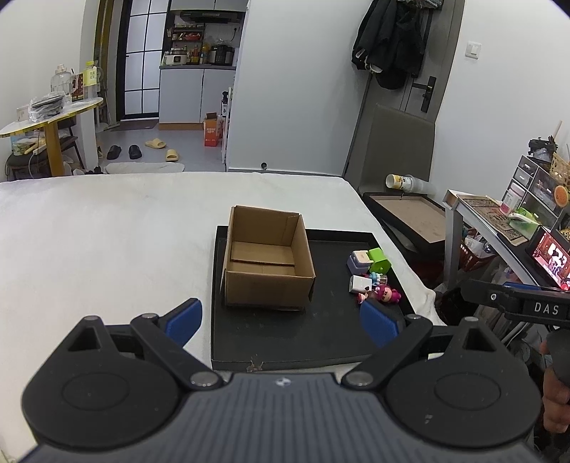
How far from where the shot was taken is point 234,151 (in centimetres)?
187.6

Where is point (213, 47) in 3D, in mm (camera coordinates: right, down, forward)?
(-755, -2180, 2384)

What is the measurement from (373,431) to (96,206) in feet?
2.81

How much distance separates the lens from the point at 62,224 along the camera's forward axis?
1.856 feet

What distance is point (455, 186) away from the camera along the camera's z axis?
3.309 feet

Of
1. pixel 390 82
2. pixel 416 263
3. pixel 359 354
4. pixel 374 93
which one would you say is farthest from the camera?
pixel 374 93

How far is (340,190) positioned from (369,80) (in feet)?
4.01

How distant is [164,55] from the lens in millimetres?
2205

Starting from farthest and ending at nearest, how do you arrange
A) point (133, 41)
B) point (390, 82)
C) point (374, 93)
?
point (133, 41)
point (374, 93)
point (390, 82)

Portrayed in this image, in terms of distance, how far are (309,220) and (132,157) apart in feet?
6.28

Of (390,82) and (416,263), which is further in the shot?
(390,82)

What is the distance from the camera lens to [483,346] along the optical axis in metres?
0.07

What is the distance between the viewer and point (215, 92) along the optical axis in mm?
2478

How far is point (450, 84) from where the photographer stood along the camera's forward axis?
2.995 feet

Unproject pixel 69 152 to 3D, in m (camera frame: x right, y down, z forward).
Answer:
(-1.468, -0.603, 1.350)

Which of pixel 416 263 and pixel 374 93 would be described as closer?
pixel 416 263

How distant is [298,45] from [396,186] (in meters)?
1.16

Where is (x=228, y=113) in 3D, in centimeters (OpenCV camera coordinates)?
(-37.8, -92.2, 178.3)

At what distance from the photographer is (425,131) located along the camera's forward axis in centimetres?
105.7

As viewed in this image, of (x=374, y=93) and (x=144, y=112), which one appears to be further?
(x=144, y=112)

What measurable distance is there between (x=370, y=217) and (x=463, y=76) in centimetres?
86.7

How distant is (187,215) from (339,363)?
529 mm

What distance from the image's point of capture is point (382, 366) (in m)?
0.06
